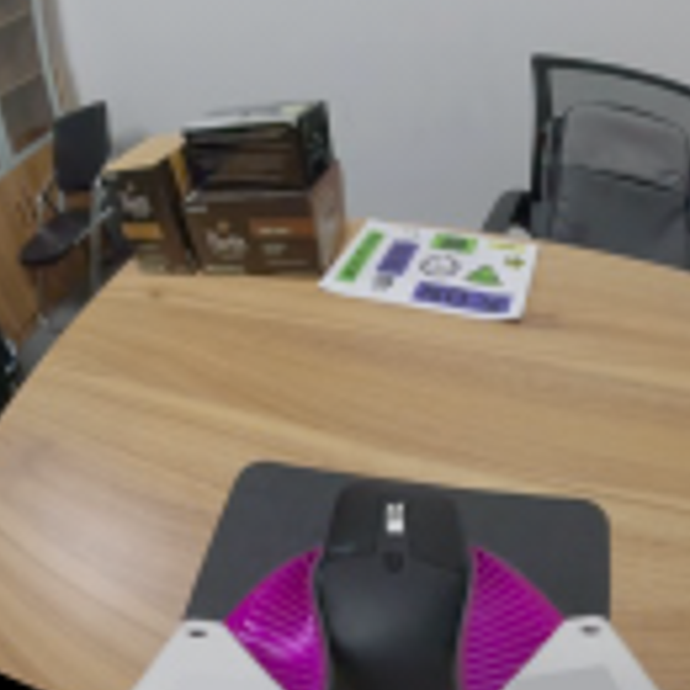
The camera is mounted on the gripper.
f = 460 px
Out of point x=475, y=252 and point x=581, y=66, closest to the camera is point x=475, y=252.
Taking point x=655, y=650 as the reference, point x=230, y=310 is farther away by 28.4 cm.
The depth of point x=299, y=337 is 42.5 cm.
Point x=230, y=310 lies at a distance from point x=581, y=66 of about 84.4 cm.
Point x=374, y=156 lies at roughly 162.5 cm from the camera.
By my estimate, point x=214, y=82 is 160.1 cm from the camera.
